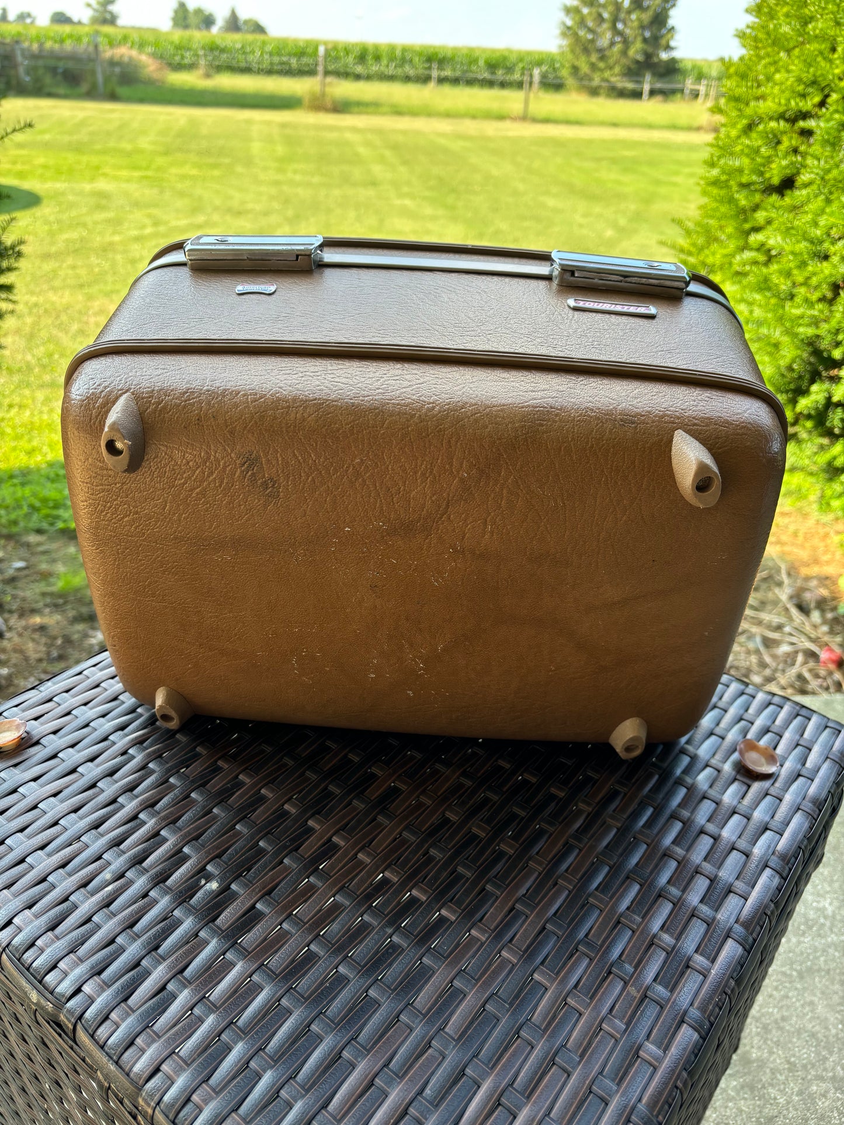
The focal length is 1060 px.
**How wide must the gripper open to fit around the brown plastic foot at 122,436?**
1.9 centimeters

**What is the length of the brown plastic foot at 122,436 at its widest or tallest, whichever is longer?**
3.6 centimeters

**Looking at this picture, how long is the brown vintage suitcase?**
34.9 centimeters

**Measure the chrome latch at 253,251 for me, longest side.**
7.5 centimeters

